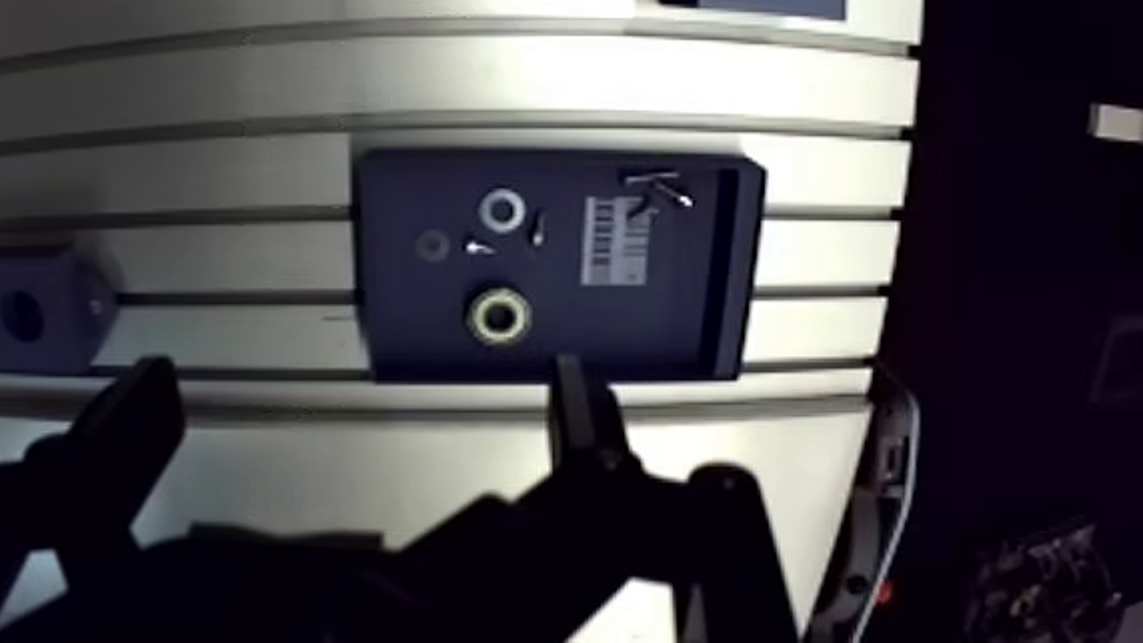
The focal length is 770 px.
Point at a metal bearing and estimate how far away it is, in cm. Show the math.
Pixel: (501, 309)
Opposite edges: (467, 317), (531, 317)
Size in the image = 531 - 467 = 64 px
Actual size ≈ 3.5 cm
Depth = focal length × actual size / size in the image = 770 × 3.5 / 64 = 42.1 cm
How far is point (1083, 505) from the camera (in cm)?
174.0
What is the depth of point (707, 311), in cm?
42.8
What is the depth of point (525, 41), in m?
0.383
